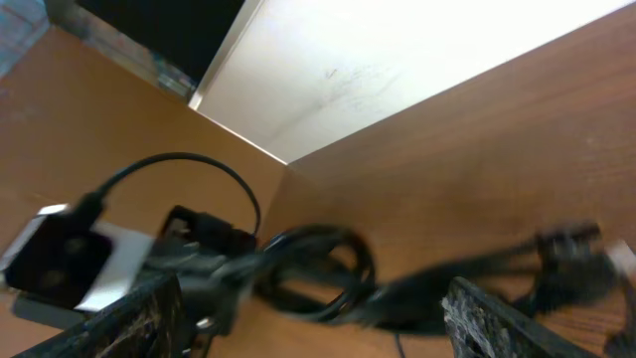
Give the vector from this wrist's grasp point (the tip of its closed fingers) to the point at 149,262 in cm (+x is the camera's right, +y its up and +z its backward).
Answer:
(-9.6, -1.4, -9.2)

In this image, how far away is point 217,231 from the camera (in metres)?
0.236

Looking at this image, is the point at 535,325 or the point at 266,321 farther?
the point at 266,321

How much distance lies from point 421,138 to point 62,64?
0.922 meters

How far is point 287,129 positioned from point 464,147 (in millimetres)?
561

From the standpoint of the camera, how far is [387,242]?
0.557 meters

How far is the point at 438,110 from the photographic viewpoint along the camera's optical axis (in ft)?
2.010

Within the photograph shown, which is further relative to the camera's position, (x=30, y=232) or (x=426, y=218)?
(x=426, y=218)

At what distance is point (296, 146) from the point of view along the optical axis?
104.4cm

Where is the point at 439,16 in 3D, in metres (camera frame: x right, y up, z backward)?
(0.196, 0.254, -0.504)

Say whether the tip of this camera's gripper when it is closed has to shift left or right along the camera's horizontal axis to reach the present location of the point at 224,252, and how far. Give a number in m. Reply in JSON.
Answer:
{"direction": "left", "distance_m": 0.065}

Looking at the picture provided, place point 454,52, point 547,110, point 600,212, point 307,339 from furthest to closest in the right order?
point 307,339
point 454,52
point 547,110
point 600,212

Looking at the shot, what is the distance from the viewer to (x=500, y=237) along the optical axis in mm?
396

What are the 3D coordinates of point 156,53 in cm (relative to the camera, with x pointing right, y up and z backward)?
(-50.5, 39.6, -101.9)

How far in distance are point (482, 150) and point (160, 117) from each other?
87.8 cm

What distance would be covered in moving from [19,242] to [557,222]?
0.459m

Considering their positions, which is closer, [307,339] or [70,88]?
[307,339]

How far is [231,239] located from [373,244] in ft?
1.296

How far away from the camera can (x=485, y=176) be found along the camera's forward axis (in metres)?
0.457

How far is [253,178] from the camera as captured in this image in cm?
110.7

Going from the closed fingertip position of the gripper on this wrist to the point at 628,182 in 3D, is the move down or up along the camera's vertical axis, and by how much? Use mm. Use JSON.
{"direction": "up", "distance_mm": 30}

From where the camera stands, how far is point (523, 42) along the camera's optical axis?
0.494m

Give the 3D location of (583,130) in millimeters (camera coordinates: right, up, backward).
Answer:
(316, 55, -376)

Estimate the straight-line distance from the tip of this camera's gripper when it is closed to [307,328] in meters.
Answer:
0.585

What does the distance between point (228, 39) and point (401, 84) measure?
395 millimetres

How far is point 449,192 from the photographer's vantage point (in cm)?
49.7

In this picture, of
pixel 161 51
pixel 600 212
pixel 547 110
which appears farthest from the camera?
pixel 161 51
